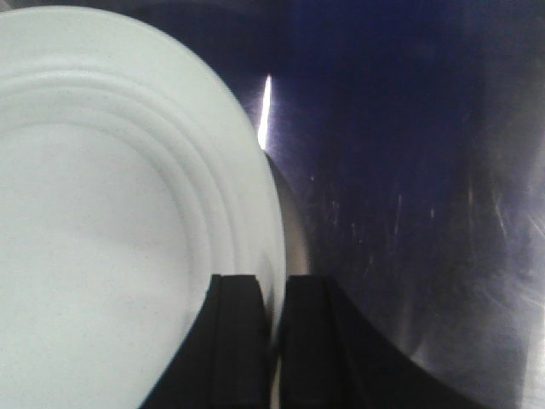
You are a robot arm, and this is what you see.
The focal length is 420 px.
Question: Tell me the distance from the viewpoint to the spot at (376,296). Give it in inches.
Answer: Depth: 6.9 inches.

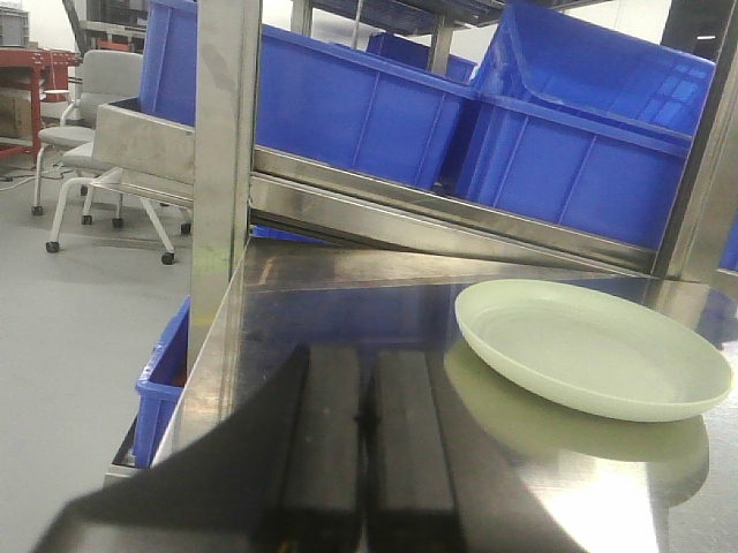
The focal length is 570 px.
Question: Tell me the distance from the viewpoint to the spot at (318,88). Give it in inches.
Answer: Depth: 31.2 inches.

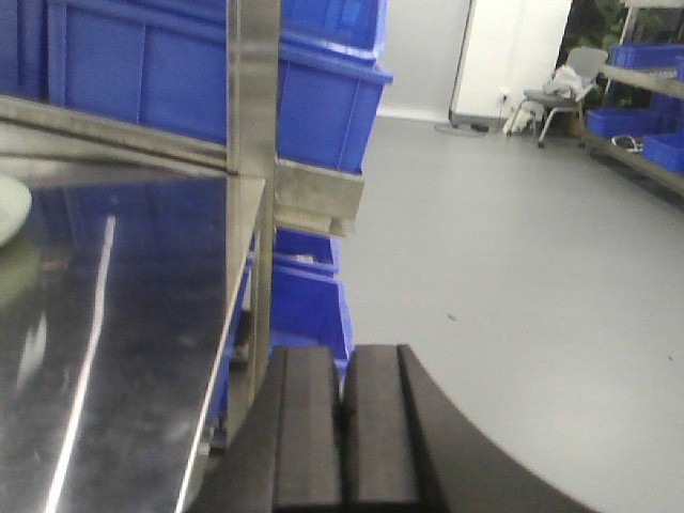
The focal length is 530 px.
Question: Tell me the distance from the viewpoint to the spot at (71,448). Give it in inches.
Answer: Depth: 10.1 inches.

